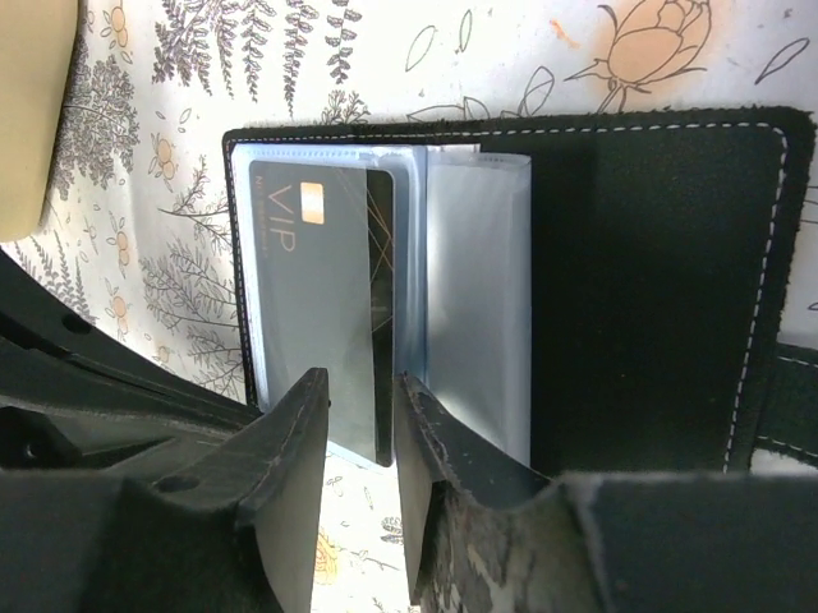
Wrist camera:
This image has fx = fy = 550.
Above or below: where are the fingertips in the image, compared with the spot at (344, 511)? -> The fingertips appear above the spot at (344, 511) in the image.
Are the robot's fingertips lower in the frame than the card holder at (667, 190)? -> Yes.
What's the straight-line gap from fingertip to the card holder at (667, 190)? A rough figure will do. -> Close to 8 cm.
